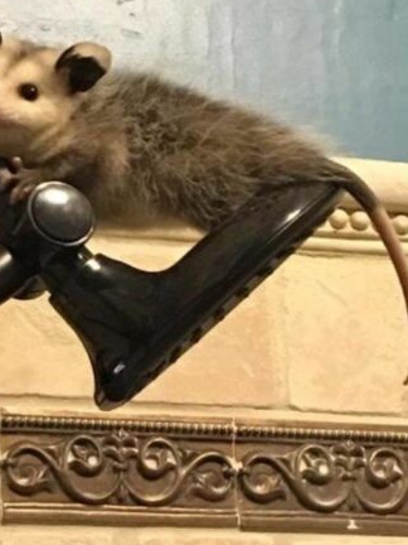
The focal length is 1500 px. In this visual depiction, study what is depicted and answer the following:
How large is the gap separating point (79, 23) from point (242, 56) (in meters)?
0.17

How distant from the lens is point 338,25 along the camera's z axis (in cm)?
159

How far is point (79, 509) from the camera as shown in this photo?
4.12ft

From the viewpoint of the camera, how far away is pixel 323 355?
138cm

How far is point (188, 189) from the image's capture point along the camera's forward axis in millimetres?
816

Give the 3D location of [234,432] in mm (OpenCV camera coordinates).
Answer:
(27, 140, 1322)

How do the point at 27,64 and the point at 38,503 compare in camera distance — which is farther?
the point at 38,503

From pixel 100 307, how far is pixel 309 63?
90 centimetres

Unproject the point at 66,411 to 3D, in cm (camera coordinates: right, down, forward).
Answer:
(-12, 12, 128)

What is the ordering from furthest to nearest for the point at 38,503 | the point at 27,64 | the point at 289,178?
1. the point at 38,503
2. the point at 27,64
3. the point at 289,178

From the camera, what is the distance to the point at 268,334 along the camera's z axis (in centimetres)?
137

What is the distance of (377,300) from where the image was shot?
1415mm

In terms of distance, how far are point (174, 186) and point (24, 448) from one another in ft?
1.59

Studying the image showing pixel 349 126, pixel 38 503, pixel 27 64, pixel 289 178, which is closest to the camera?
pixel 289 178

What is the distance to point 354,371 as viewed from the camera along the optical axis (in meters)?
1.39

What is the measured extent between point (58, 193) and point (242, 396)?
2.22ft

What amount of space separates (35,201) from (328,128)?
86cm

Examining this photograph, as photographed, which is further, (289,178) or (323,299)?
(323,299)

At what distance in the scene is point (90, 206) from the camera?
0.71m

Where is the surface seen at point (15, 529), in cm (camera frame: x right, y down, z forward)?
(-15, 21, 124)

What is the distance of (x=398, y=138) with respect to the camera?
1.54 metres

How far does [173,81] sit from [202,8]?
1.85 ft

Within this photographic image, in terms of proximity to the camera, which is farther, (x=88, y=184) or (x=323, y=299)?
(x=323, y=299)
